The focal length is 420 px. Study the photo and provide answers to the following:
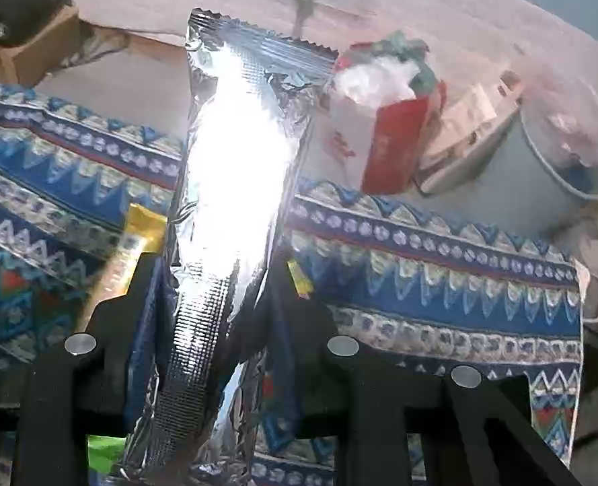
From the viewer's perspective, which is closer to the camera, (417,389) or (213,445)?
(417,389)

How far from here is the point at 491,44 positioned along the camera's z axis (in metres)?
0.671

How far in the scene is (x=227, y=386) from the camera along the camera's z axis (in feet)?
0.342

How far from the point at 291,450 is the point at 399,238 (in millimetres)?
188

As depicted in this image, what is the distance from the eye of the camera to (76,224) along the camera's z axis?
11.90 inches

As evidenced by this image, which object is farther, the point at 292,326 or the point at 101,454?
the point at 101,454

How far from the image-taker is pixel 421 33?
2.305 feet

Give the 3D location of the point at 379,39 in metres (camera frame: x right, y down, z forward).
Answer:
(0.173, -0.389, 0.741)

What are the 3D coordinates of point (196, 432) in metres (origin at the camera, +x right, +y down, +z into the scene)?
(-0.024, 0.051, 0.099)

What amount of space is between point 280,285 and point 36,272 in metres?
0.260

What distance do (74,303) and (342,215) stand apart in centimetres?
22.6

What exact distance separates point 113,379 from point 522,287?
0.381 m

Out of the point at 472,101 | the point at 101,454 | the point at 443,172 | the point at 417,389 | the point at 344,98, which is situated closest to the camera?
the point at 417,389

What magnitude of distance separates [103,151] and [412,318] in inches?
11.80

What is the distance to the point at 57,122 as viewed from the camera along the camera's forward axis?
0.321 meters

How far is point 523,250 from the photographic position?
1.193 ft

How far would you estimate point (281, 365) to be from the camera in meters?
0.087

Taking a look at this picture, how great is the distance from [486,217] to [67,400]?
841 mm

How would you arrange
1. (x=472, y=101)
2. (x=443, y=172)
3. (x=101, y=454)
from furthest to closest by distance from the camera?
(x=443, y=172)
(x=472, y=101)
(x=101, y=454)

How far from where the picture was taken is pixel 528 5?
578 millimetres

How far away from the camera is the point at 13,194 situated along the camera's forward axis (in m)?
0.285

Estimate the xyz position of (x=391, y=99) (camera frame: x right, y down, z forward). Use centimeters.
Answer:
(15.5, -21.9, 62.5)

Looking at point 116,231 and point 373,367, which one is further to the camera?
point 116,231
